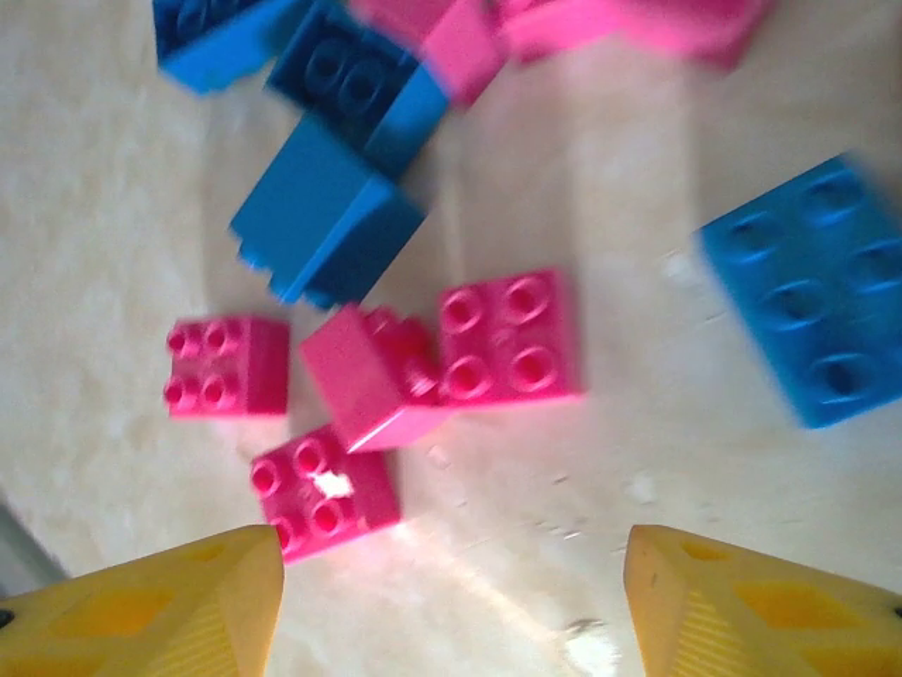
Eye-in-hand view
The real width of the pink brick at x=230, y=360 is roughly 4 cm.
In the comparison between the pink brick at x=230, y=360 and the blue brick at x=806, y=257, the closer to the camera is the blue brick.
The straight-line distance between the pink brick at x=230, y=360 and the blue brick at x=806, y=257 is 15 cm.
